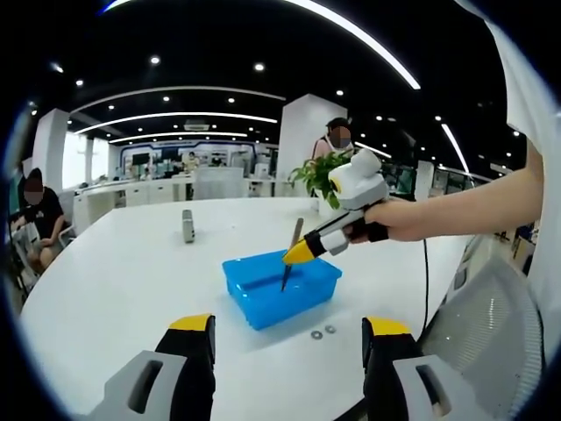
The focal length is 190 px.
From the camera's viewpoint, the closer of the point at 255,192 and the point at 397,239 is the point at 397,239.
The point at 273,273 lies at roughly 34.7 cm from the camera.
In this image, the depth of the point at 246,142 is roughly 484.3 cm.
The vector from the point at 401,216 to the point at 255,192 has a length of 375.3 cm.
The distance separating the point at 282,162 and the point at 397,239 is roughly 359.9 cm.
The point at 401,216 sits 21.2 cm from the camera.
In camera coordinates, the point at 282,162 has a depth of 357.7 cm.
